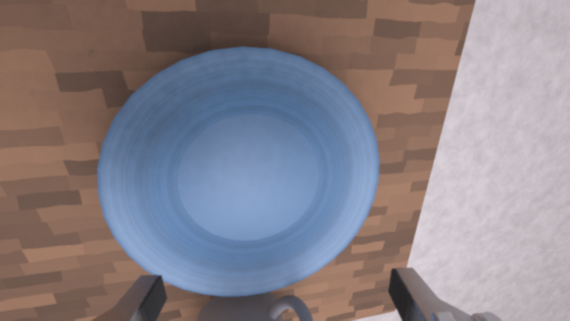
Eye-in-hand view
(1) how far is it the surface at (451, 170) to the plate located at (238, 171)
Solution: 120.8 cm
(2) does the plate located at (238, 171) exceed 9 cm in distance from the camera
Solution: yes
(3) What is the distance between the camera and the surface at (451, 170)?
Solution: 110.2 cm
